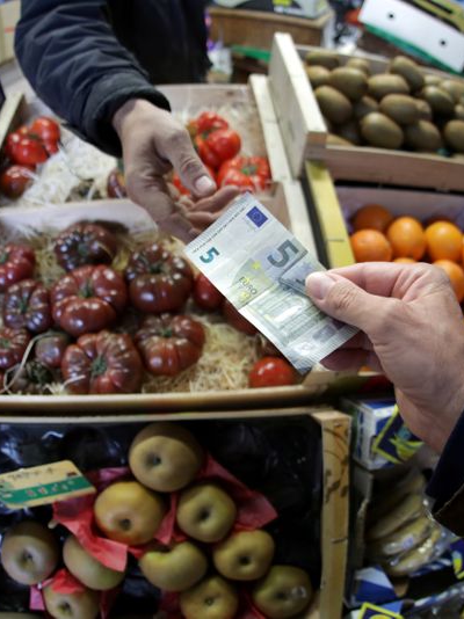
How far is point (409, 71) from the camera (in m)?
0.86
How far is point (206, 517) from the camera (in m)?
0.51
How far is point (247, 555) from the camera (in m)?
0.51
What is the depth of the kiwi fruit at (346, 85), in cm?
81.5
